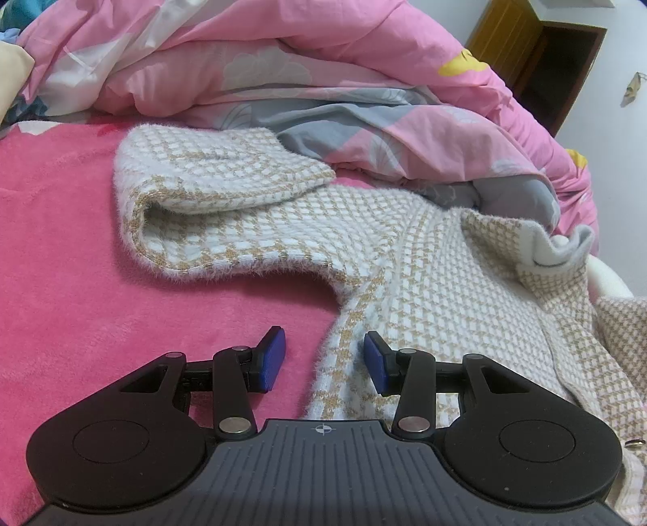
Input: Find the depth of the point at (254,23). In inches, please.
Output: The point at (254,23) sits about 8.9 in away.
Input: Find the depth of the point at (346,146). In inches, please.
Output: The point at (346,146) sits about 13.2 in away.
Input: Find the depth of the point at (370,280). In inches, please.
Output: The point at (370,280) sits about 7.5 in away.
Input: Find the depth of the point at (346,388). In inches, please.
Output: The point at (346,388) sits about 5.0 in away.
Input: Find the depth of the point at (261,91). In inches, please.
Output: The point at (261,91) sits about 11.8 in away.
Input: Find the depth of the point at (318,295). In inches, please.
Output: The point at (318,295) sits about 7.5 in away.
